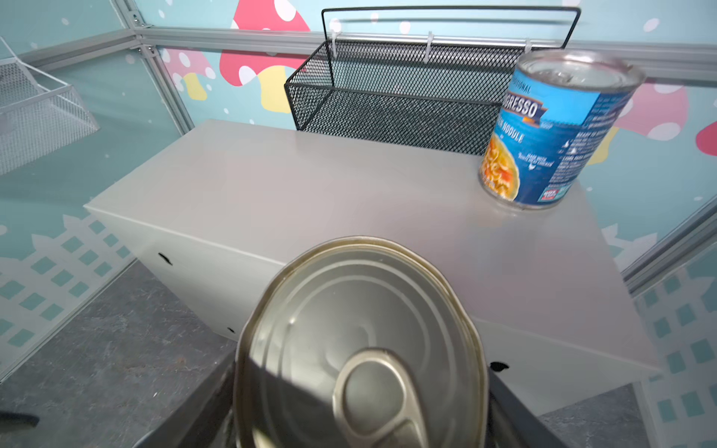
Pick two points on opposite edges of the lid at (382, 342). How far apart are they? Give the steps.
Physical size: about 7.8 cm
Edge pixels: (239, 342), (479, 342)
Size in pixels = 479 - 239 = 240 px
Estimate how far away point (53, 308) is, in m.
0.60
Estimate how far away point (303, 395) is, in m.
0.07
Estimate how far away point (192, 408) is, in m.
0.07
